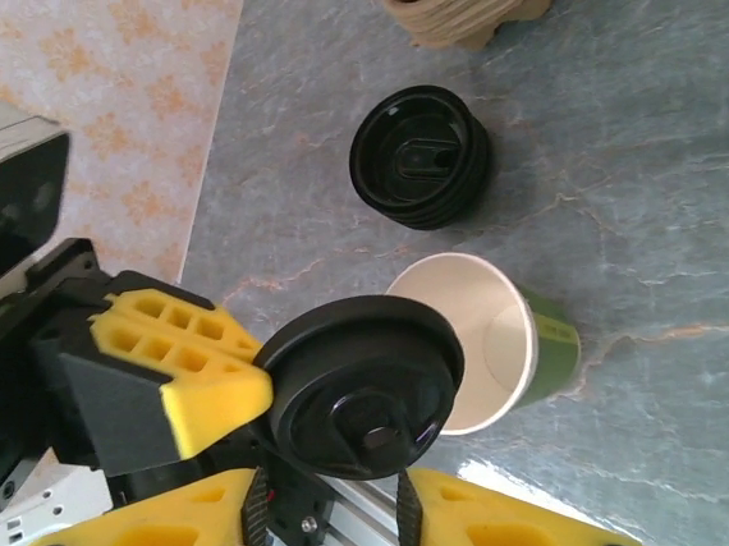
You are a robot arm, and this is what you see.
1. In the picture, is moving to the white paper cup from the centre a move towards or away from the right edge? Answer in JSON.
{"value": "towards"}
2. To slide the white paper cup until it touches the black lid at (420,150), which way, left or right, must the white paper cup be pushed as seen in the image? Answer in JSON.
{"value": "left"}
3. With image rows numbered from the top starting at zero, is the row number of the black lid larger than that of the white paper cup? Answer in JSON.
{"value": "no"}
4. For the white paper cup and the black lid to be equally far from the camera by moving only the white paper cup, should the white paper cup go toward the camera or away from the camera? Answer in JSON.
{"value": "away from the camera"}
